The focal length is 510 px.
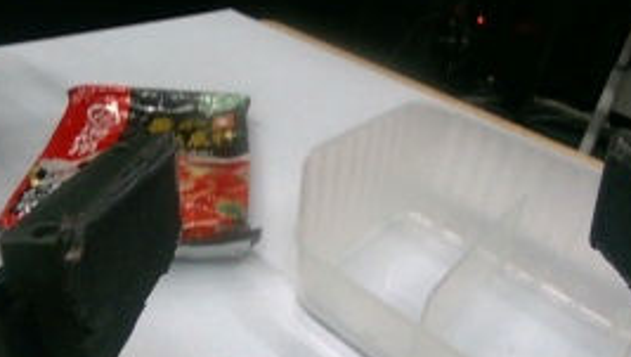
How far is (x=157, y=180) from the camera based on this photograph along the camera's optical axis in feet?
0.285

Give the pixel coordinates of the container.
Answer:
[462, 254]

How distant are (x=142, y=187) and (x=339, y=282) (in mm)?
192

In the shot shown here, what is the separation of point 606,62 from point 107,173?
7.490 ft

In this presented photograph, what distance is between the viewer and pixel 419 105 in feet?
1.116

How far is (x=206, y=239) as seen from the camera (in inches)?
11.80

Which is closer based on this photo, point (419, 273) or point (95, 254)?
point (95, 254)

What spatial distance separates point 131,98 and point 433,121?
0.256 meters

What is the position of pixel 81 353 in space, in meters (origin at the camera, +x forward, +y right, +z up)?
(0.071, -0.031, -0.023)

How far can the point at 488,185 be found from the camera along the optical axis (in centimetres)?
34.0

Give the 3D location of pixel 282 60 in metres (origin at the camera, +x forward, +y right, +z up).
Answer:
(0.625, -0.040, 0.146)

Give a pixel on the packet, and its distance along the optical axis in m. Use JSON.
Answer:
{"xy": [211, 180], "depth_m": 0.342}

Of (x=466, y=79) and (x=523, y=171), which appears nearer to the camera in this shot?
(x=523, y=171)

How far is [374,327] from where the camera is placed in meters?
0.261

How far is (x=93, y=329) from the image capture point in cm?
7.3

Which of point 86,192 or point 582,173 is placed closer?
point 86,192

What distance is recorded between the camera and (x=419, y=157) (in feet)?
1.176

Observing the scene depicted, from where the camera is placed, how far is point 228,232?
0.991ft
